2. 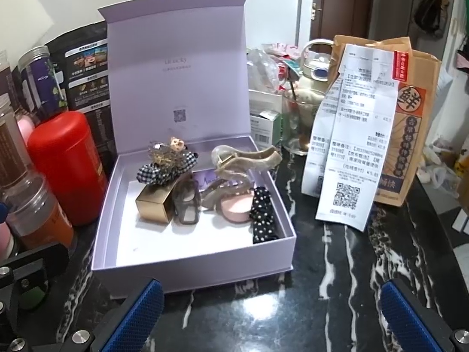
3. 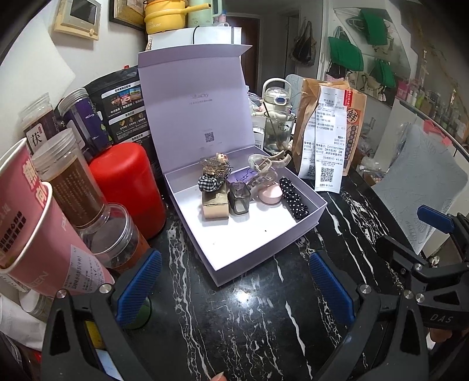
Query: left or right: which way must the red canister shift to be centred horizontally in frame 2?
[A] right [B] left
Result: A
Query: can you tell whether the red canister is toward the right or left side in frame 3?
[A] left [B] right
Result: A
